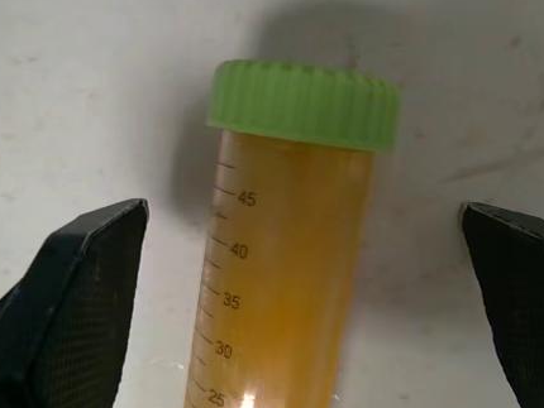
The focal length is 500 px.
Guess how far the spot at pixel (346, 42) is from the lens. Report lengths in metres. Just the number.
0.102
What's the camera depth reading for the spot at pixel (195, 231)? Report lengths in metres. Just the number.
0.112
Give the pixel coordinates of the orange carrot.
Orange carrot not visible.
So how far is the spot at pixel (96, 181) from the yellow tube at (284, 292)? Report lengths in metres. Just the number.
0.055
